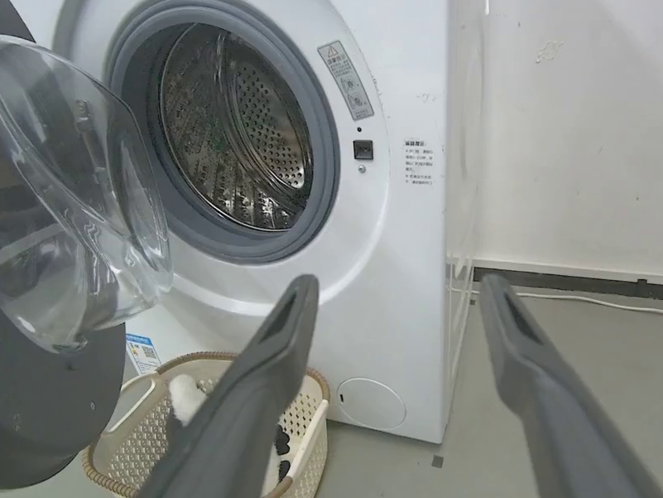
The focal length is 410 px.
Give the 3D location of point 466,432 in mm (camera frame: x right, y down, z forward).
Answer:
(227, 311, 656)

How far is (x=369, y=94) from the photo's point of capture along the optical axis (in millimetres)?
430

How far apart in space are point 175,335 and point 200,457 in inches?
28.60

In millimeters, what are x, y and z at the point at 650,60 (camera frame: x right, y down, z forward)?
(597, -359, 693)

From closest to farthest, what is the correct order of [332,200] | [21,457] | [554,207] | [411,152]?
[21,457] < [411,152] < [332,200] < [554,207]

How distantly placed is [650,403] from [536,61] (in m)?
0.682

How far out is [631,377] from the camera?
2.272ft

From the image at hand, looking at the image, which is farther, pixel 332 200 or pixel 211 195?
pixel 211 195

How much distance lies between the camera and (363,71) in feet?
1.384

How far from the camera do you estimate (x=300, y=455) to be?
483 mm

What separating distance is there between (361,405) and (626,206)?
2.334ft

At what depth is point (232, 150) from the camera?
846 millimetres

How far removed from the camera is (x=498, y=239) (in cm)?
96.6

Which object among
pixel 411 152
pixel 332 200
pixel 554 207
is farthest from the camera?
pixel 554 207

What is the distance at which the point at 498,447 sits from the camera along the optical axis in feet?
2.036

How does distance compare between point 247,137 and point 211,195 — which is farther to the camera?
point 247,137

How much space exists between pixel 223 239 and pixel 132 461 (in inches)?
13.80

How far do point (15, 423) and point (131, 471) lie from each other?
1.294 ft

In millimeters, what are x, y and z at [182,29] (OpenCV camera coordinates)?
(-177, -264, 521)

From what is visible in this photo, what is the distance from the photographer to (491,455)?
0.610 metres

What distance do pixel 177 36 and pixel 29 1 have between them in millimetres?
183

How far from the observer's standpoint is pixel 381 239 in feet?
1.575
